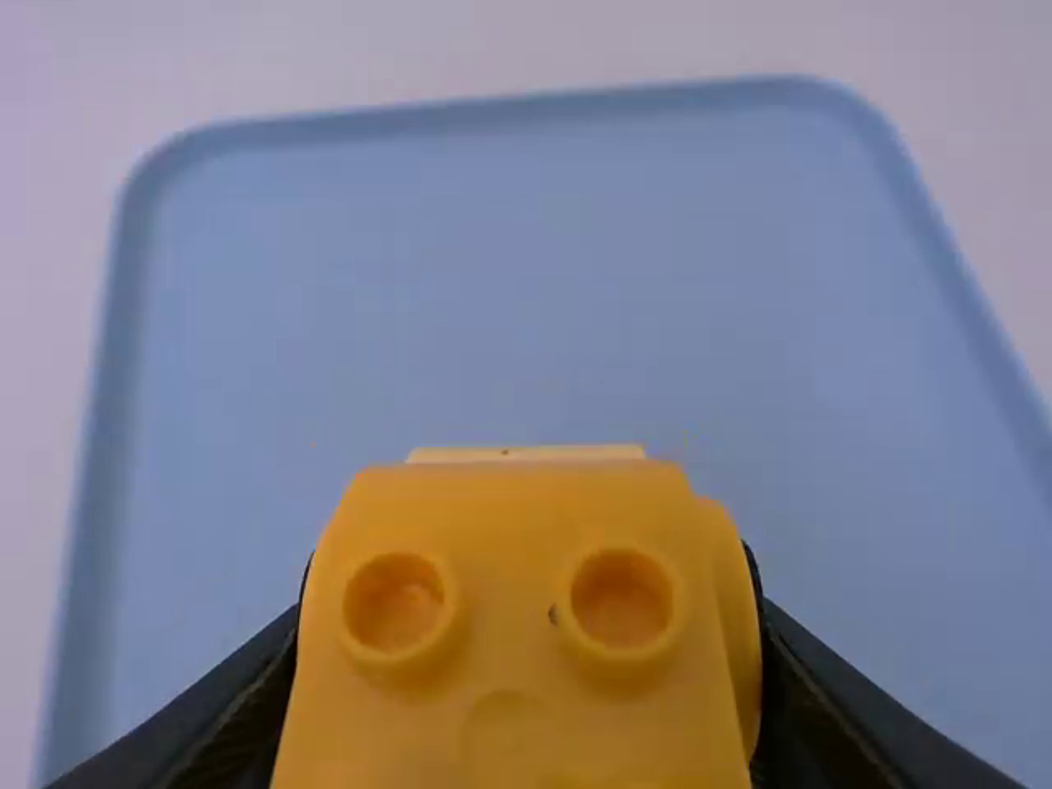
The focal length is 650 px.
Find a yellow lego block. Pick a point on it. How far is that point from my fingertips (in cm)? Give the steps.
Where the fingertips would meet: at (532, 638), depth ≈ 9.5 cm
Yellow lego block: at (510, 536), depth ≈ 7.6 cm
Ahead = object depth - fingertip depth = 7.6 - 9.5 = -1.9 cm
Right of the fingertips ≈ -0.3 cm
Down from the fingertips ≈ -1.9 cm
Straight-line distance = √(ahead² + right² + down²) = √((-1.9)² + (-0.3)² + (-1.9)²) = 2.7 cm
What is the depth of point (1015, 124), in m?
0.250
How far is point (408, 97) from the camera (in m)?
0.250
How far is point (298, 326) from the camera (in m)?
0.205
